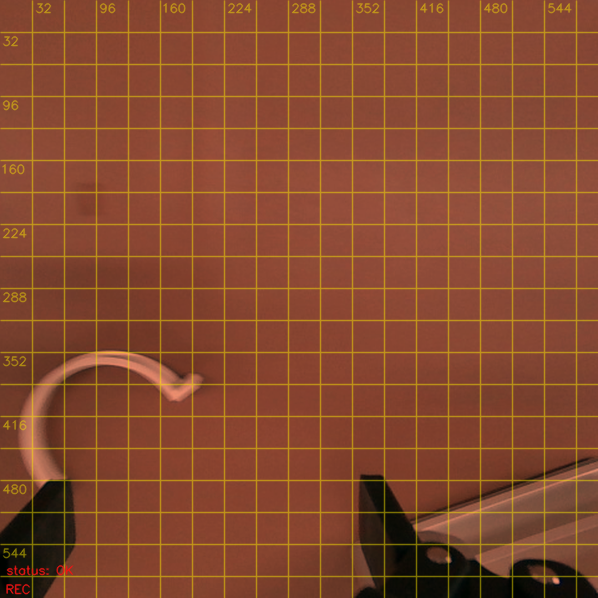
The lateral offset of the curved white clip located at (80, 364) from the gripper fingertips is 14.9 centimeters to the left.
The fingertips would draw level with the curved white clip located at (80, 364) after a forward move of 28.7 centimeters.
